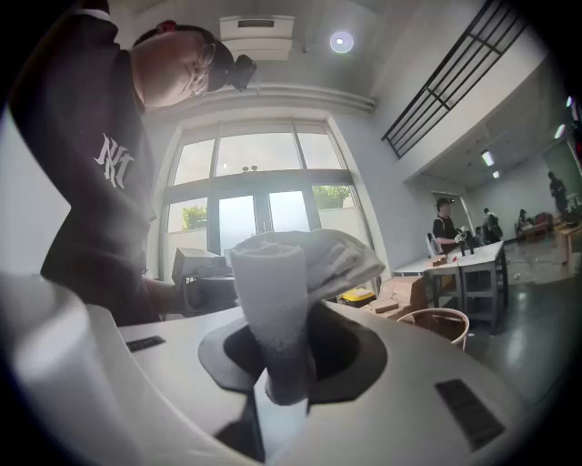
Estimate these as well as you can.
Tell me the distance from the viewpoint to pixel (359, 128). Roughly is fine.
Maybe 2.7 m.
Guess how far pixel (231, 131) is from the lens. Roughly is fine.
The depth is 2.5 m.
So how far away from us is pixel (268, 219) in this picture? Roughly is fine.
About 2.1 m.
What depth does the camera see pixel (180, 154) at? Roughly is fine.
2.2 m or so.
Does the camera see pixel (229, 159) from a shorter distance than pixel (330, 142)?
yep
